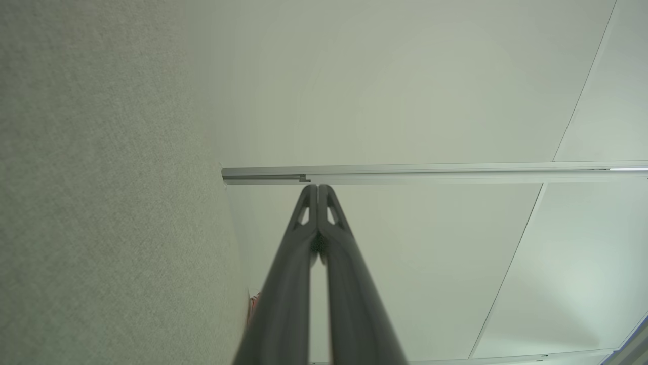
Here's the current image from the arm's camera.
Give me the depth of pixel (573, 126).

68.0 cm

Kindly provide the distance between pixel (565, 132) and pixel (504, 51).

31.9 cm

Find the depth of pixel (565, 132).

69.2 cm

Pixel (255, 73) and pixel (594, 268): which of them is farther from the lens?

Pixel (594, 268)

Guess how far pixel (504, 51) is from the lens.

60.5 cm

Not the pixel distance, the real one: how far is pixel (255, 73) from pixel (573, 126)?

89.8 cm

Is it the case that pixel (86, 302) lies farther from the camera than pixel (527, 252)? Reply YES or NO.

NO

